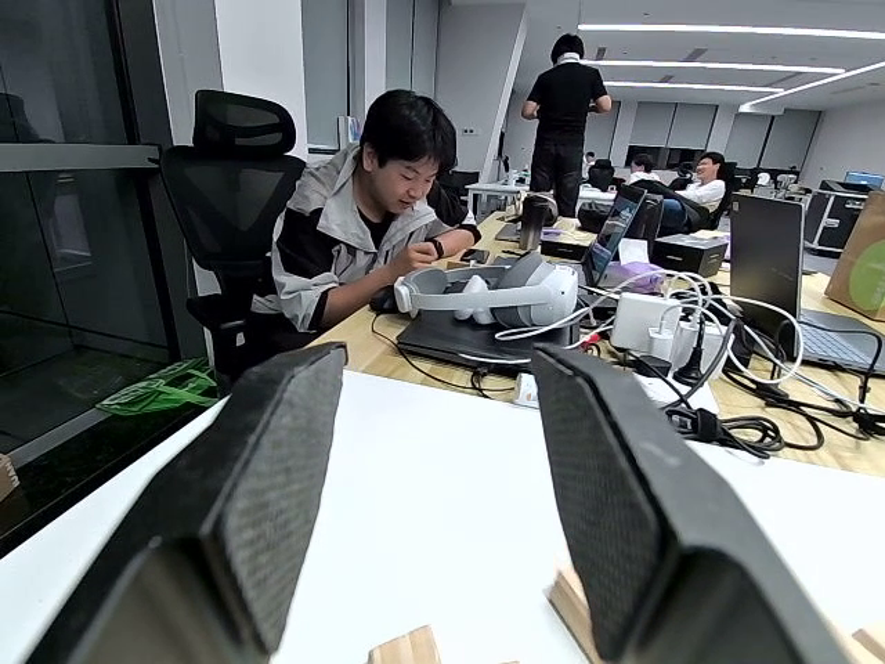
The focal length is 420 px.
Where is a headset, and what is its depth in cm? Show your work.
Position in the image: (527, 293)
Opposite edges: (394, 290), (577, 290)
Span in the image = 577 - 394 = 183 px
Actual span ≈ 28.1 cm
Depth = focal length · actual span / span in the image = 420 · 28.1 / 183 = 64.5 cm
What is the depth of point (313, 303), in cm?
96.6
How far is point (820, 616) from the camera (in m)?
0.041
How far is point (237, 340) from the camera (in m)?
1.052
